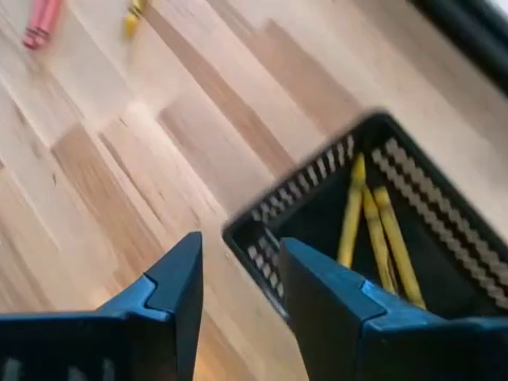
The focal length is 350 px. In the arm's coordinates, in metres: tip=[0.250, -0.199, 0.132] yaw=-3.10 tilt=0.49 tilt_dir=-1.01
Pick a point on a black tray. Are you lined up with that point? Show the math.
Black tray: at (285, 216)
Going straight down, the gripper lands at: (284, 229)
Gap right in the picture ≈ 0.001 m
Gap up in the picture ≈ 0.009 m
Picture right, in the arm's axes = (cos(yaw), sin(yaw)) = (cos(-3.10), sin(-3.10)) = (-0.999, -0.042)
Picture up, in the arm's axes = (-sin(yaw), cos(yaw)) = (0.042, -0.999)
Move = gap right * picture right + gap up * picture up = 0.001 * (-0.999, -0.042) + 0.009 * (0.042, -0.999) = (-0.001, -0.009) m
Goal = tip + move = (0.250, -0.199) + (-0.001, -0.009) = (0.249, -0.208) m
Length of the move = sqrt((-0.001)^2 + (-0.009)^2) = 0.009 m
Lined up (within 0.02 m)? 0.009 < 0.02, so yes
